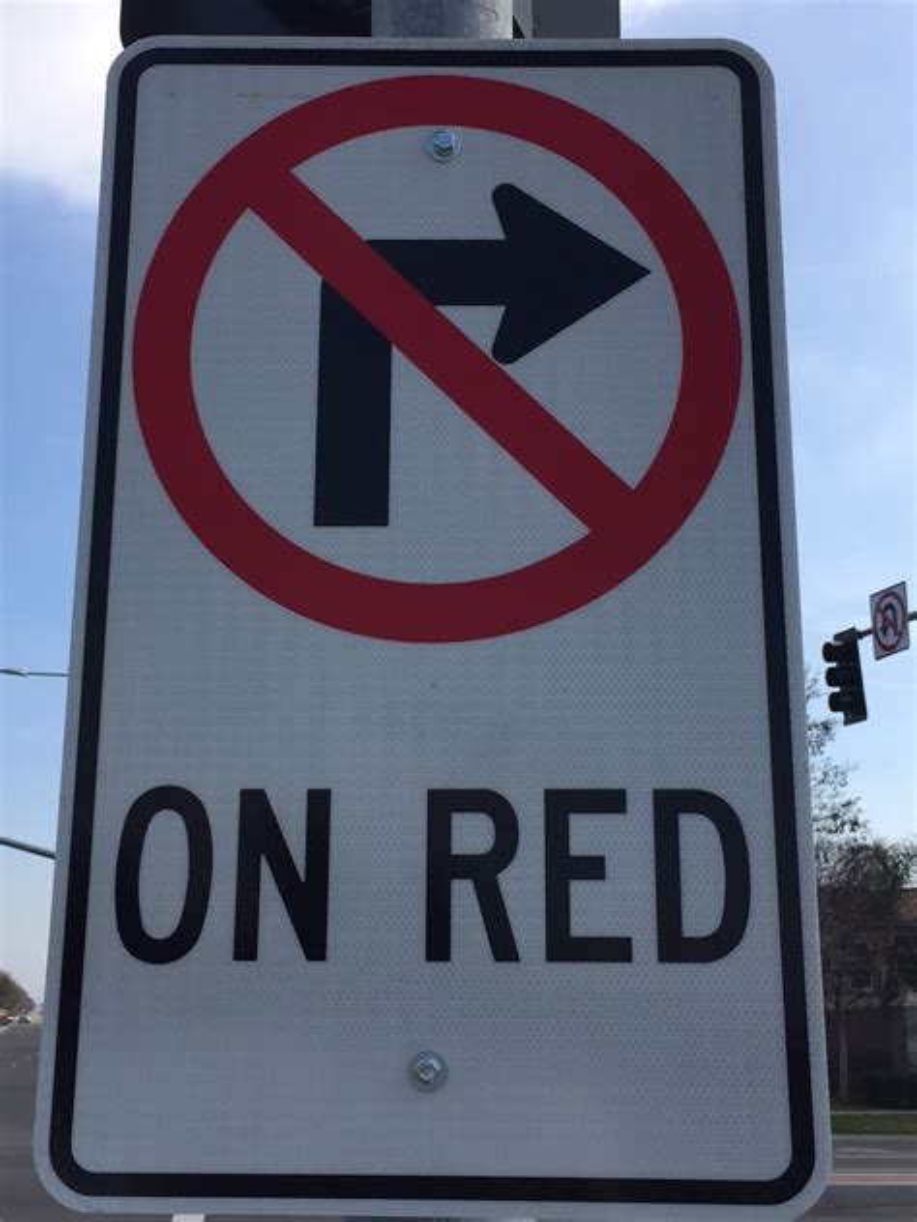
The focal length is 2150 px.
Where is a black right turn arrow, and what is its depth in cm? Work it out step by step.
Position in the image: (447, 277)
Edge pixels: (316, 455), (571, 223)
Size in the image = √((571 − 316)² + (455 − 223)²) = 345 px
True size ≈ 23.2 cm
Depth = focal length × true size ÷ size in the image = 2150 × 23.2 ÷ 345 = 144.6 cm
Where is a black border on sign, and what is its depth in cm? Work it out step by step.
Position in the image: (774, 704)
Edge pixels: (426, 1197), (455, 57)
Size in the image = √((455 − 426)² + (1197 − 57)²) = 1140 px
True size ≈ 70.4 cm
Depth = focal length × true size ÷ size in the image = 2150 × 70.4 ÷ 1140 = 132.8 cm
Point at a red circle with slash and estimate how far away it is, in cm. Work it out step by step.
Position in the image: (442, 360)
Edge pixels: (151, 261), (720, 459)
Size in the image = √((720 − 151)² + (459 − 261)²) = 602 px
True size ≈ 40.2 cm
Depth = focal length × true size ÷ size in the image = 2150 × 40.2 ÷ 602 = 143.6 cm
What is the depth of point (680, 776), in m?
1.35
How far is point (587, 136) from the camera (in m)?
1.49
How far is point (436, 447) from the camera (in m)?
1.42
